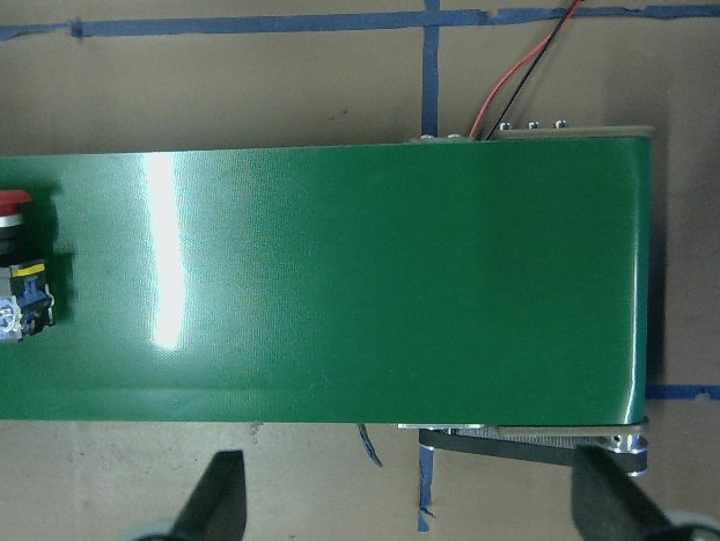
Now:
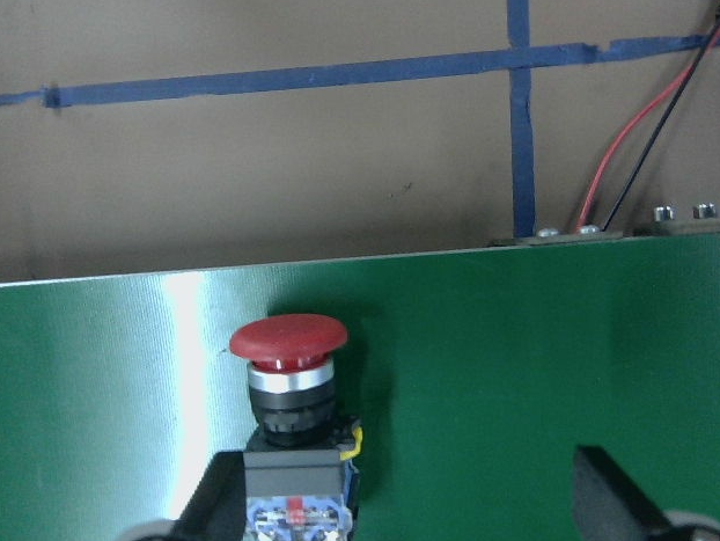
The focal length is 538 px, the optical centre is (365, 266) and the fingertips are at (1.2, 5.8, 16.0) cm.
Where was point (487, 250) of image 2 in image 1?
[381, 145]
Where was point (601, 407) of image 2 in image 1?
[453, 262]
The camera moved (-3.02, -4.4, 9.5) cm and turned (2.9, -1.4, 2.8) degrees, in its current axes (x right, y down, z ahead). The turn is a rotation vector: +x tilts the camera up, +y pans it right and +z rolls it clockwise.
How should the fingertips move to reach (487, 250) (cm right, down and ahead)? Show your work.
Match in image 1: (381, 145)
Lens distortion: small
Without the rotation = (381, 145) rotated by (-2.9, 1.4, -2.8) degrees = (389, 172)
Parallax in x = 389 - 487 = -98 px
Pixels from centre = 389 - 365 = 24 px
Depth = (focal length · move right - pixels from centre · move ahead) / parallax = (538 · (-3.02) - 24 · 9.5) / (-98) = (-1624.76 - 228) / (-98) = -1852.76 / (-98) = 18.9 cm
Right of the camera = (x - centre x) · depth / focal length = (487 - 365) · 18.9 / 538 = 4.3 cm
Down from the camera = (y - centre y) · depth / focal length = (250 - 266) · 18.9 / 538 = -0.6 cm
From the fingertips = (right, down, depth) - fingertips = (4.3, -0.6, 18.9) - (1.2, 5.8, 16.0) = (3.1, -6.4, 2.9) cm
Would the fingertips close on that exact spot? no
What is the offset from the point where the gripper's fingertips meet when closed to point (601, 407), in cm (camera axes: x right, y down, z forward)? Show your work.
Match in image 1: (453, 262)
Lens distortion: small
Without the rotation = (453, 262) rotated by (-2.9, 1.4, -2.8) degrees = (467, 285)
Parallax in x = 467 - 601 = -134 px
Pixels from centre = 467 - 365 = 102 px
Depth = (focal length · move right - pixels from centre · move ahead) / parallax = (538 · (-3.02) - 102 · 9.5) / (-134) = (-1624.76 - 969) / (-134) = -2593.76 / (-134) = 19.4 cm
Right of the camera = (x - centre x) · depth / focal length = (601 - 365) · 19.4 / 538 = 8.5 cm
Down from the camera = (y - centre y) · depth / focal length = (407 - 266) · 19.4 / 538 = 5.1 cm
From the fingertips = (right, down, depth) - fingertips = (8.5, 5.1, 19.4) - (1.2, 5.8, 16.0) = (7.3, -0.7, 3.4) cm
Would the fingertips close on that exact spot? no
